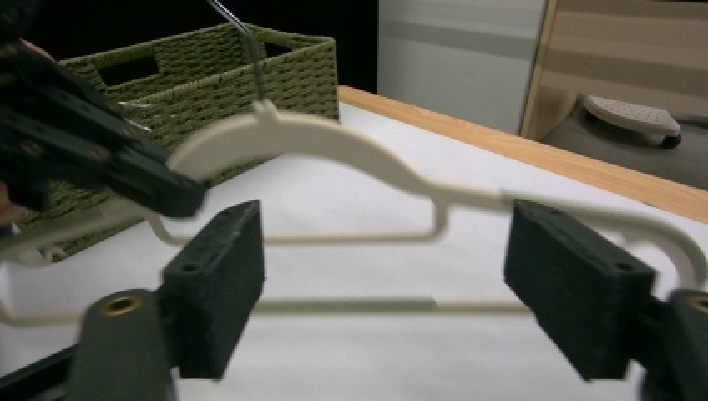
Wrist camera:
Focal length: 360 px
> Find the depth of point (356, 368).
9.4 inches
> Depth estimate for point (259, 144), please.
6.3 inches
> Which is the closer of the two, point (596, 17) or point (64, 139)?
point (64, 139)
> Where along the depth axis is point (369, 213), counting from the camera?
14.4 inches
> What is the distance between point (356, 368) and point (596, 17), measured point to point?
54.8 inches
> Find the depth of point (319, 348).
9.9 inches
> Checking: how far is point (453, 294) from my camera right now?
11.0 inches
